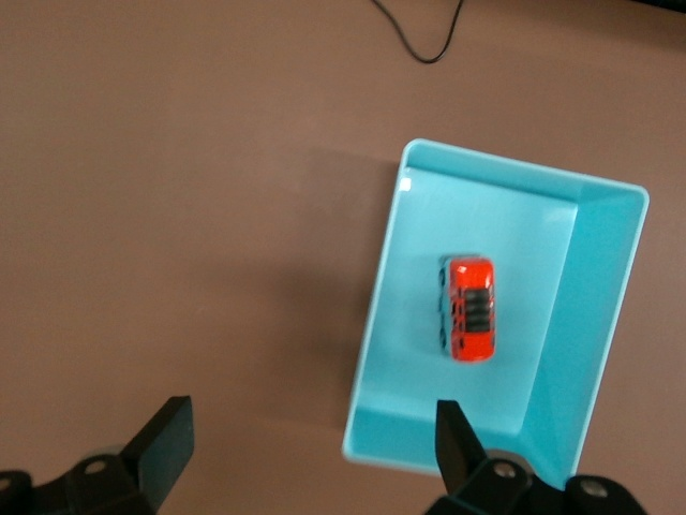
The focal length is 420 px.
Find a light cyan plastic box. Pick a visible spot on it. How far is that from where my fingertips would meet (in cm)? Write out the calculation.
Where the fingertips would meet: pixel (318, 410), depth ≈ 16.4 cm
Light cyan plastic box: pixel (558, 231), depth ≈ 49.4 cm
Forward = object depth - fingertip depth = 49.4 - 16.4 = 33.0 cm
Right of the fingertips ≈ 26.6 cm
Down from the fingertips ≈ -9.3 cm
Straight-line distance = sqrt(forward^2 + right^2 + down^2) = sqrt(33.0^2 + 26.6^2 + (-9.3)^2) = 43.4 cm
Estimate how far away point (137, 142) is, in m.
0.475
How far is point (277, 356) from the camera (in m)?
0.502
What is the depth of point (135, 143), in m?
0.475
